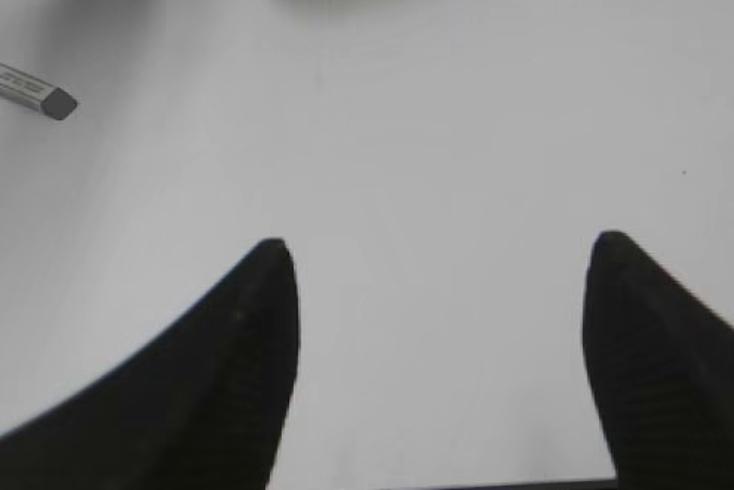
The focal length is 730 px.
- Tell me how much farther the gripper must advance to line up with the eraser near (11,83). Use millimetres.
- It's 306 millimetres.
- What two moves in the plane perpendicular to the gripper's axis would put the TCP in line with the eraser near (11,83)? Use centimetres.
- It's 24.6 centimetres left and 7.3 centimetres down in the gripper's frame.
